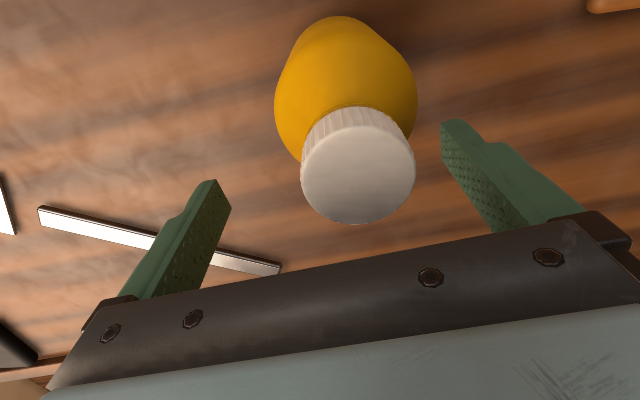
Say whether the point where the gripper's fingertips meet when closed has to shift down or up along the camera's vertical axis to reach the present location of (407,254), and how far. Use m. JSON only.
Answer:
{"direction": "down", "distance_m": 0.027}

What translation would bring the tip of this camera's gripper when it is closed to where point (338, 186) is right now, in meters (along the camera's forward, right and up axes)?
(-0.063, 0.002, -0.012)

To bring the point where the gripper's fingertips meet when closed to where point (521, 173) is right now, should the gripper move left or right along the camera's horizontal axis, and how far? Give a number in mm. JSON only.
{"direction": "right", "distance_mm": 59}

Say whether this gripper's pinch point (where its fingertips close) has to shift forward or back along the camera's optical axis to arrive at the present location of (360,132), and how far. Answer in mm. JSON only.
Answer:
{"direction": "back", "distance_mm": 73}

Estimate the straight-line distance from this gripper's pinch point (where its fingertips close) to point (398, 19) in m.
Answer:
0.11

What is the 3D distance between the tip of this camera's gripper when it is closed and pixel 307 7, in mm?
105

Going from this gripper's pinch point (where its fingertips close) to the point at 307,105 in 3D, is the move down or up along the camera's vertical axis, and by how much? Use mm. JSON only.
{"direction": "up", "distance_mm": 19}

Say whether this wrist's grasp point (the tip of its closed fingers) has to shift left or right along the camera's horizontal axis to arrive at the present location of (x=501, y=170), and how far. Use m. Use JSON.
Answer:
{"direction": "right", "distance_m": 0.055}

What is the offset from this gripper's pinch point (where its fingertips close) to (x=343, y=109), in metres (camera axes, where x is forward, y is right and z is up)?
(-0.061, 0.004, 0.012)

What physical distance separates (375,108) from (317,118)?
0.02 metres

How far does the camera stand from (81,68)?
202 millimetres

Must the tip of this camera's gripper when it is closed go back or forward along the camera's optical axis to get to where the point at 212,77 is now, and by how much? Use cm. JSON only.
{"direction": "forward", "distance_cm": 5.3}

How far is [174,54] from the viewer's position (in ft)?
0.65

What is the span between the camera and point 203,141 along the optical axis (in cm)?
23.2

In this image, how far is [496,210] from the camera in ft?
0.32

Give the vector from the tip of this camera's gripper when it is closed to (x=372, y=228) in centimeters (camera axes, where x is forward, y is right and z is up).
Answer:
(13.0, 4.6, -4.2)

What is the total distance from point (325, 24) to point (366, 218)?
0.357ft

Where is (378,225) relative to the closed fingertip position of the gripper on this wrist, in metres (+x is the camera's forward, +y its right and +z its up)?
(0.128, 0.051, -0.039)

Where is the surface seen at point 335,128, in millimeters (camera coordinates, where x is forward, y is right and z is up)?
(81, 4, 19)
